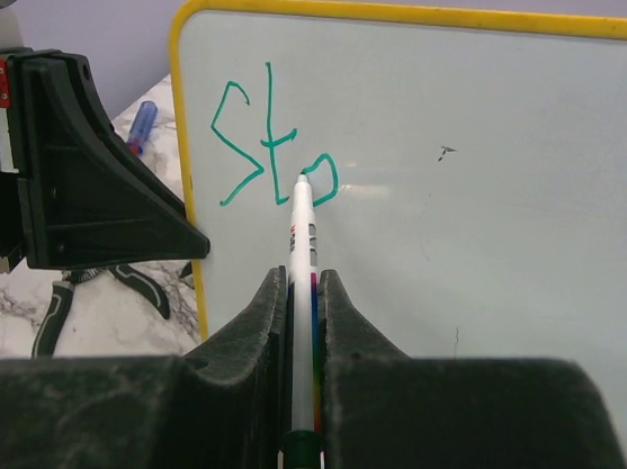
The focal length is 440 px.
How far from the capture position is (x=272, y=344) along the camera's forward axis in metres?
0.090

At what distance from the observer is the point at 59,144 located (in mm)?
205

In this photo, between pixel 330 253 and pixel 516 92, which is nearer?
pixel 516 92

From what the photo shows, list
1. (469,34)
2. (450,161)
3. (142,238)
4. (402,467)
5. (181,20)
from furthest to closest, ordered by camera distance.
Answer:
(142,238), (181,20), (450,161), (469,34), (402,467)

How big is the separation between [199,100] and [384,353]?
0.167 m

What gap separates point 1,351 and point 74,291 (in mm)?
79

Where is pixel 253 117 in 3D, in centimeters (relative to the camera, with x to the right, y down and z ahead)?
(-2.7, -5.3, 19.8)

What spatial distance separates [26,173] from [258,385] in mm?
184

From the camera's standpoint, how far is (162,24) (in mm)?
693

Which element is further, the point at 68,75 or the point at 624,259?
the point at 68,75

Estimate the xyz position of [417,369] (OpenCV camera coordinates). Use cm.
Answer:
(0.8, 1.1, 3.4)

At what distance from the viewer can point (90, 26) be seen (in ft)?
1.968

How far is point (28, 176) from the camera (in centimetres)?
20.2

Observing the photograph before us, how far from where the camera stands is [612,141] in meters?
0.134

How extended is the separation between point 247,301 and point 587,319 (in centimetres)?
16.9

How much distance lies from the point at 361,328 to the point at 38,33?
636 millimetres

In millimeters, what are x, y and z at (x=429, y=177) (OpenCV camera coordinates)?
(45, -22, 169)

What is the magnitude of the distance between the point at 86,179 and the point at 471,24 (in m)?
0.183

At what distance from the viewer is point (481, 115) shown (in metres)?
0.150

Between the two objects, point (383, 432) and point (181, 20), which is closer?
point (383, 432)

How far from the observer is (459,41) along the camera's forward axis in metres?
0.143

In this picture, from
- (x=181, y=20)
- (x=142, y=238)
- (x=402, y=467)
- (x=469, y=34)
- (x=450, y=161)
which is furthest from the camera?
(x=142, y=238)

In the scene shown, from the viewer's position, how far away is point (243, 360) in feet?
0.261
